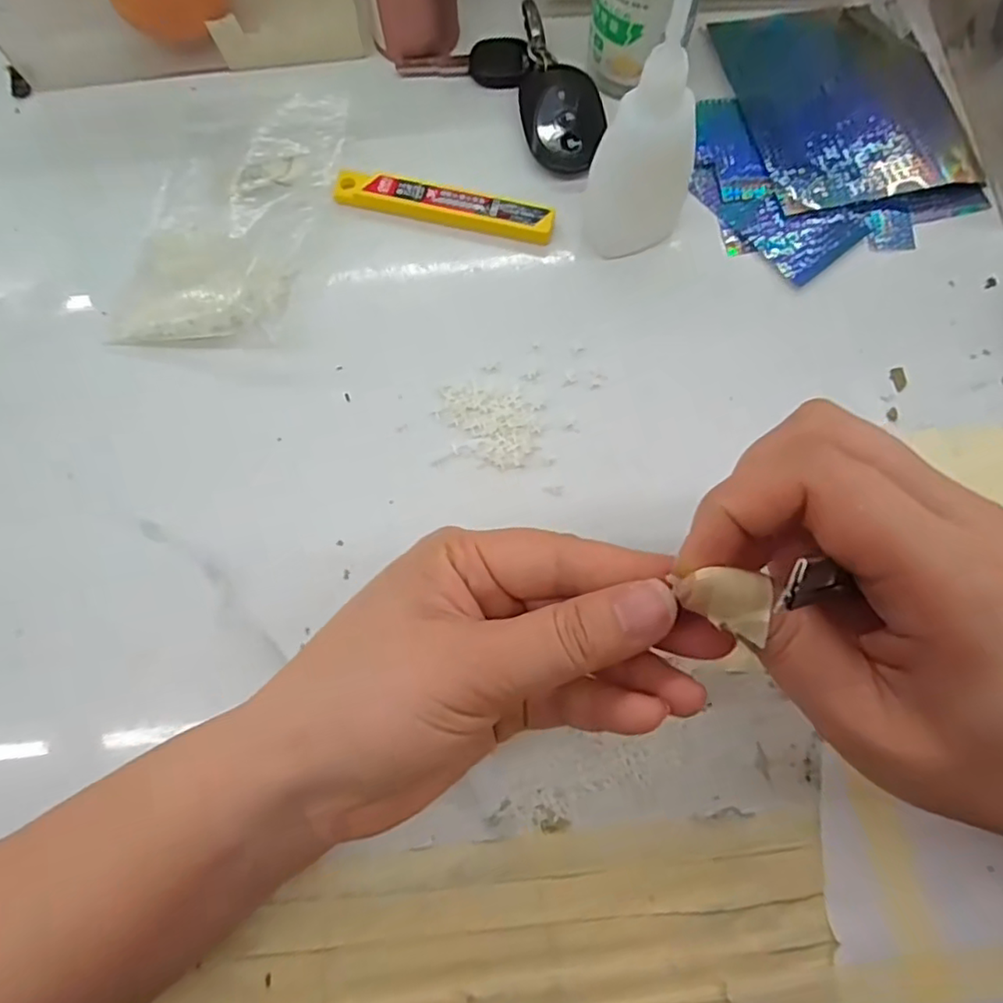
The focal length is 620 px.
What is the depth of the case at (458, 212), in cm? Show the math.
Edges: (334, 184), (554, 228)
Actual size: about 10.3 cm
Size in the image = sqrt((554 - 334)^2 + (228 - 184)^2) = 224 px
Depth = focal length * actual size / size in the image = 620 * 10.3 / 224 = 28.5 cm
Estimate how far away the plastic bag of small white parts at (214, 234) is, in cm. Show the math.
Edges: (294, 95), (194, 342)
Actual size: about 11.9 cm
Size in the image = sqrt((294 - 194)^2 + (342 - 95)^2) = 266 px
Depth = focal length * actual size / size in the image = 620 * 11.9 / 266 = 27.7 cm
